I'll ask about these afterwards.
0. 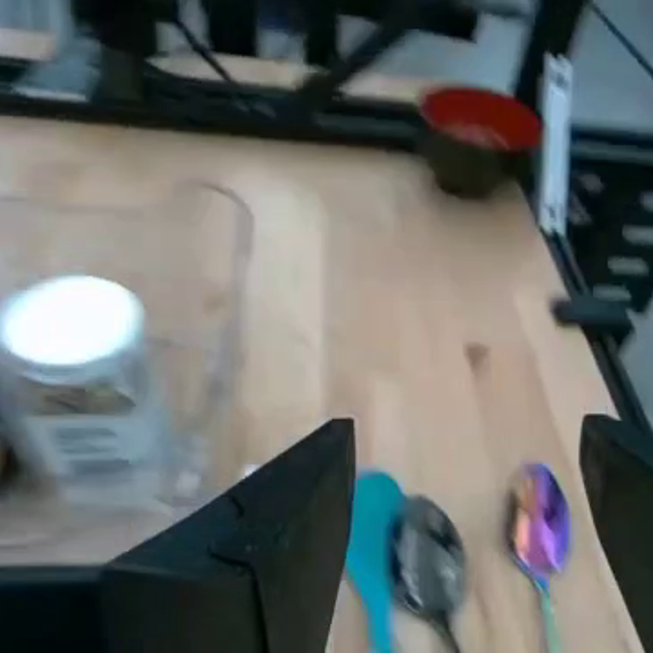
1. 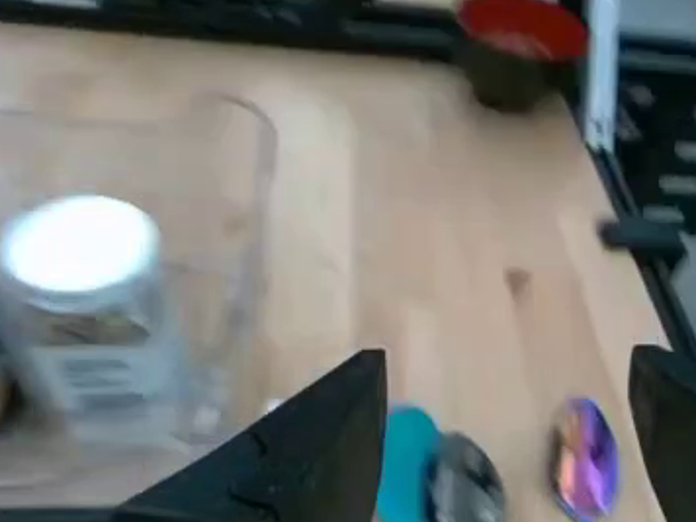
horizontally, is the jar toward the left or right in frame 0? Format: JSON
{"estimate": "left"}
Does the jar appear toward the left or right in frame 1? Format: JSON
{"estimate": "left"}
